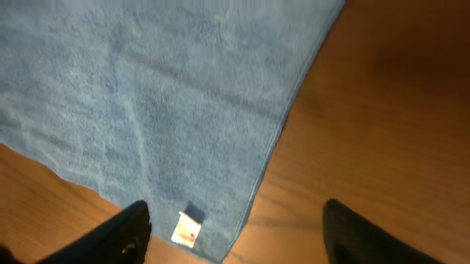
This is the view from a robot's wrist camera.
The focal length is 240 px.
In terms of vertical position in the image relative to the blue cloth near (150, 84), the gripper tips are further down.
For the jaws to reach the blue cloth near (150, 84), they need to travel 7.1 centimetres left, 2.2 centimetres up and 13.0 centimetres forward.
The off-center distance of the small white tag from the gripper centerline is 4.5 centimetres left.
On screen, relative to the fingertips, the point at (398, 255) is lower.
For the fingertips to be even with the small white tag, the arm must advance 9.2 centimetres.
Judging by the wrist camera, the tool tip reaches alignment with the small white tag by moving down.
